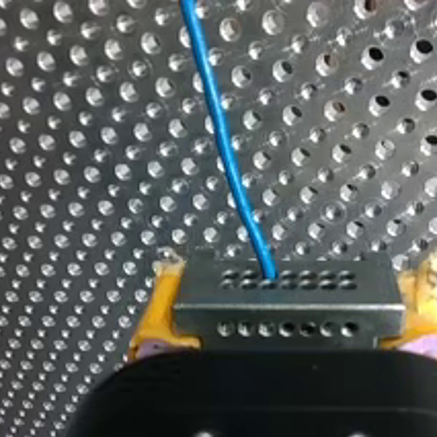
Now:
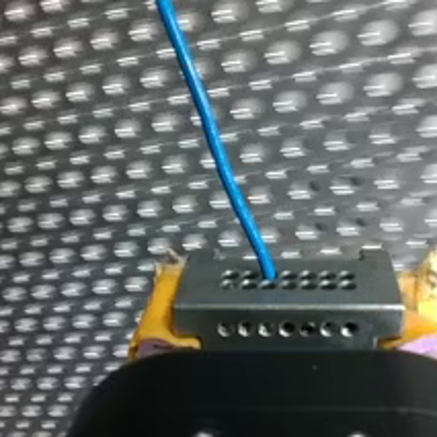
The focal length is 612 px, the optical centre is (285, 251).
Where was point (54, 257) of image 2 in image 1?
[156, 89]
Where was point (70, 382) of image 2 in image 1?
[170, 236]
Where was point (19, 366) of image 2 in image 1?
[113, 218]
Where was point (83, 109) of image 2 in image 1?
out of view
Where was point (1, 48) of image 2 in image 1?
out of view
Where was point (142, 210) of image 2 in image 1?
[266, 25]
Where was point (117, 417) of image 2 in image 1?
on the gripper
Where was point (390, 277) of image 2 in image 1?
on the gripper
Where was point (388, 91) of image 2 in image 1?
out of view
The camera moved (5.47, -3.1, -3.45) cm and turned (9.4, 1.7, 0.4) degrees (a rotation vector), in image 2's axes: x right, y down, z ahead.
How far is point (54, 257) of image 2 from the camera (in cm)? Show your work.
Match in image 1: (156, 89)
Lens distortion: small
With the camera's turn undone = (156, 89) rotated by (-9.4, -1.7, -0.4) degrees = (140, 193)
Parallax in x = 140 - 54 = 86 px
Pixels from centre = 140 - 285 = -145 px
Depth = (focal length * move right - pixels from centre * move ahead) / parallax = (612 * 5.47 - (-145) * (-3.45)) / 86 = (3347.64 - 500.25) / 86 = 2847.39 / 86 = 33.1 cm
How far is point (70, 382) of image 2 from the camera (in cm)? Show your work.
Match in image 1: (170, 236)
Lens distortion: small
With the camera's turn undone = (170, 236) rotated by (-9.4, -1.7, -0.4) degrees = (150, 338)
Parallax in x = 150 - 70 = 80 px
Pixels from centre = 150 - 285 = -135 px
Depth = (focal length * move right - pixels from centre * move ahead) / parallax = (612 * 5.47 - (-135) * (-3.45)) / 80 = (3347.64 - 465.75) / 80 = 2881.89 / 80 = 36.0 cm
